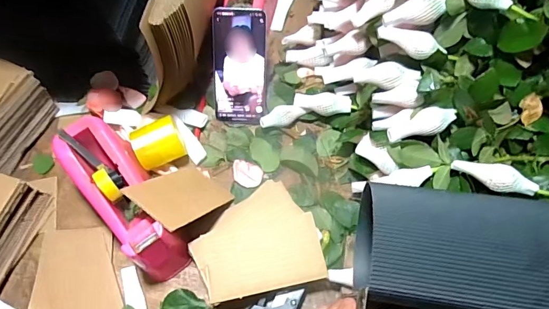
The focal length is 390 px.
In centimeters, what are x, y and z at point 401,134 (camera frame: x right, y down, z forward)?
(15.4, -2.5, 48.1)

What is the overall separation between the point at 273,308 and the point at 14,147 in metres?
0.43

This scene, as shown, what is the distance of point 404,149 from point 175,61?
297 millimetres

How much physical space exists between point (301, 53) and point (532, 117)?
324 millimetres

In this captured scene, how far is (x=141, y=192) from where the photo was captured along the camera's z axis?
0.45 m

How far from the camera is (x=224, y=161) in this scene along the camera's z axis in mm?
567

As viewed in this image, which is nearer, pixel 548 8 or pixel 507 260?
pixel 507 260

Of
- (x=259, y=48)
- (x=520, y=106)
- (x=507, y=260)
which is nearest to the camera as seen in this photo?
(x=507, y=260)

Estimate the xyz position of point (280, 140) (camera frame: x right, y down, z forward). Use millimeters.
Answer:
(8, -21, 586)

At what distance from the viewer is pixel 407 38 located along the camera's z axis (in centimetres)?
49.1

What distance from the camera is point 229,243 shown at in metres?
0.48

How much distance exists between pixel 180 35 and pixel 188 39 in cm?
1.8

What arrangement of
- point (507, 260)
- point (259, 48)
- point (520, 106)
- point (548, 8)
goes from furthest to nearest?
point (259, 48) → point (520, 106) → point (548, 8) → point (507, 260)

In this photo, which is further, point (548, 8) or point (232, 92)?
point (232, 92)

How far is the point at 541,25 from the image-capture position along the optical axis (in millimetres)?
428

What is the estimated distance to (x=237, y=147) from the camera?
57.7cm

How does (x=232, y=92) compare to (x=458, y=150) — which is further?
(x=232, y=92)

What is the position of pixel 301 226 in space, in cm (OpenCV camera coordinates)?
(3.4, 9.0, 49.0)

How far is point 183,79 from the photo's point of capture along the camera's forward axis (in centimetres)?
52.4

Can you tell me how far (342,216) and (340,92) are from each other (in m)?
0.19

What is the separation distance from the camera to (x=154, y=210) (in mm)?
434

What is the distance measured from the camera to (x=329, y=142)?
57.4cm

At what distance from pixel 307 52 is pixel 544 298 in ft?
1.43
